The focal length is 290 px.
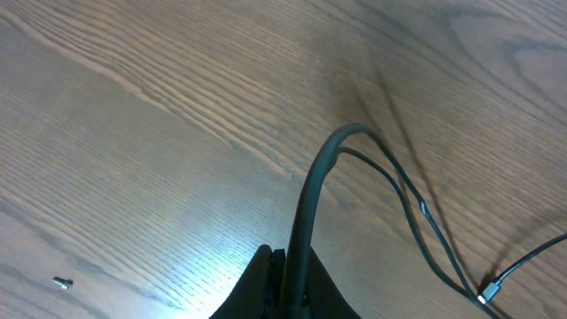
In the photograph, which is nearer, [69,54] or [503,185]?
[503,185]

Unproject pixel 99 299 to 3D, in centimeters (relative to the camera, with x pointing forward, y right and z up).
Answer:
(31.7, -20.8, -15.5)

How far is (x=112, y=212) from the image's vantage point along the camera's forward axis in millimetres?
326

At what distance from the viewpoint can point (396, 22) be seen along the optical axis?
0.34 metres

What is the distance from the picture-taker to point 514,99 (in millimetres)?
325

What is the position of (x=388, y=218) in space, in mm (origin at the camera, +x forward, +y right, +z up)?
(316, 113, -64)

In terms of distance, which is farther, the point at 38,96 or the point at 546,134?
the point at 38,96

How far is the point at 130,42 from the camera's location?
0.34 metres

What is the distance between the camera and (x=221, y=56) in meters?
0.34

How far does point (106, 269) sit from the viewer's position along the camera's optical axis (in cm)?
32.0

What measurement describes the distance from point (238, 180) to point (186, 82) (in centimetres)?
13.1

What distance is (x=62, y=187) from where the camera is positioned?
330mm

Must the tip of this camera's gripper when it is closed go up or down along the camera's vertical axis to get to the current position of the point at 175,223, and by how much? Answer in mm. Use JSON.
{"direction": "down", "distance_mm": 38}

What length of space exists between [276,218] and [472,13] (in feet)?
1.08

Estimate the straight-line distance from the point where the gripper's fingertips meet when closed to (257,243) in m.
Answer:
0.23

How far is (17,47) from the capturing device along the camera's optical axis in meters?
0.35

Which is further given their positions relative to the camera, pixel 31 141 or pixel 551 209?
pixel 31 141

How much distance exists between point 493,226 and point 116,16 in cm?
50.1

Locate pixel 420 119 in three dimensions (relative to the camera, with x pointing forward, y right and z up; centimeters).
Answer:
(32.5, 15.3, 4.6)

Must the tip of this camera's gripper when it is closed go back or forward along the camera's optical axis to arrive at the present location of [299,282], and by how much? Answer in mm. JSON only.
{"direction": "back", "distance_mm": 23}

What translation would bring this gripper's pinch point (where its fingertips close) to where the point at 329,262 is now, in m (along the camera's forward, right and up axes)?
(0.218, 0.048, -0.078)

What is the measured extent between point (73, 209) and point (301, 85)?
29.9 cm

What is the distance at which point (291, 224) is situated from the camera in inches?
12.54

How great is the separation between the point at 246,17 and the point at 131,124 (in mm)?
186

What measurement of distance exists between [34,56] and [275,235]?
36.3cm
